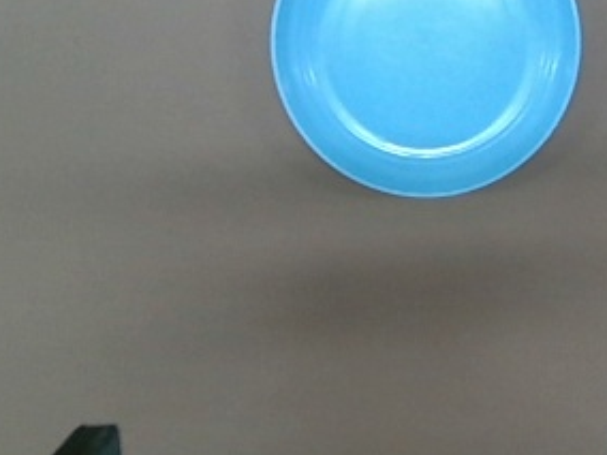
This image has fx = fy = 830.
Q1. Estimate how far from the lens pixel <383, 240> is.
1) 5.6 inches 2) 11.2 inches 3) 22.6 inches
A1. 3) 22.6 inches

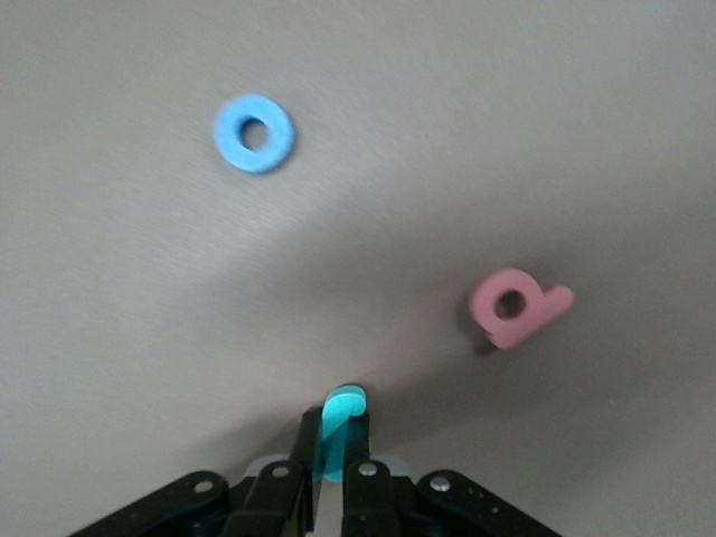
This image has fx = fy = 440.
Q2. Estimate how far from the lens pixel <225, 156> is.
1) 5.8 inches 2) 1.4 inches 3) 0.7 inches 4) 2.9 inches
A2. 1) 5.8 inches

